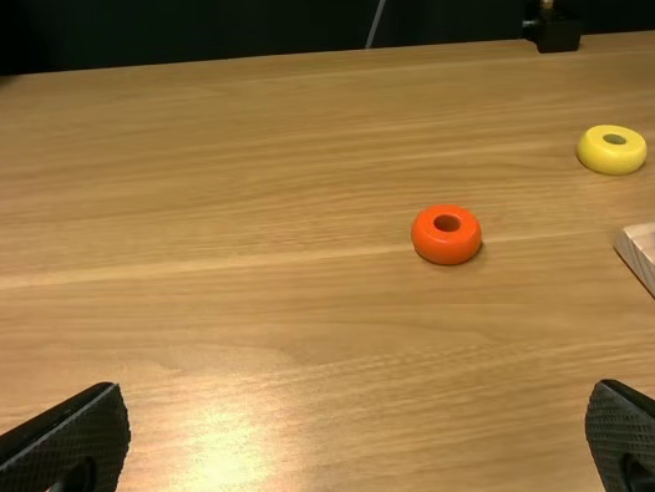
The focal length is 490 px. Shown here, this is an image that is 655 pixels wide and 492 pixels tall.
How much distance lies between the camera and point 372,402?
23.4 cm

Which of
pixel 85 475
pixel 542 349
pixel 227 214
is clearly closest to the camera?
pixel 85 475

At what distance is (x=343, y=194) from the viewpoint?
0.36 m

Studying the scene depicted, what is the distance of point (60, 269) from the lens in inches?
12.68

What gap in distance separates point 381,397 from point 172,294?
0.466 feet

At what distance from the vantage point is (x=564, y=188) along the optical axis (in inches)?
13.71

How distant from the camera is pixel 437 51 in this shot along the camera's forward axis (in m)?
0.56

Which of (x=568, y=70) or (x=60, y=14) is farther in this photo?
(x=60, y=14)

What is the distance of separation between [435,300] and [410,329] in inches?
1.03

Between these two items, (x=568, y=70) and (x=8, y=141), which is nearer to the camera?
(x=8, y=141)

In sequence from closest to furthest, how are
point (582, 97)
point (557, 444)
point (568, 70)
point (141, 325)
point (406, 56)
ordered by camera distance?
1. point (557, 444)
2. point (141, 325)
3. point (582, 97)
4. point (568, 70)
5. point (406, 56)

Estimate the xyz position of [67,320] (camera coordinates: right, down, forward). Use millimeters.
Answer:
(-151, 43, 289)

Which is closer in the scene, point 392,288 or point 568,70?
point 392,288

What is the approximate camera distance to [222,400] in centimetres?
24.2

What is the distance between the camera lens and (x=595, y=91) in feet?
1.51

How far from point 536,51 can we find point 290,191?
36.4 cm

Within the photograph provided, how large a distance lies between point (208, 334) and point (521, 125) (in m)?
0.32

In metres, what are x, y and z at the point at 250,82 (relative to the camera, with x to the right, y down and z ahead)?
(-0.081, -0.174, 0.522)

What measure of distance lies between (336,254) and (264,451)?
13.3 centimetres

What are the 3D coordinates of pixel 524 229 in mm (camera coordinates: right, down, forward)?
(132, -11, 319)

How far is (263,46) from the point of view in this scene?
0.59 meters

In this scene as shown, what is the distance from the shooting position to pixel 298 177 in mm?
383

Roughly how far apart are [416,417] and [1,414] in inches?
7.96
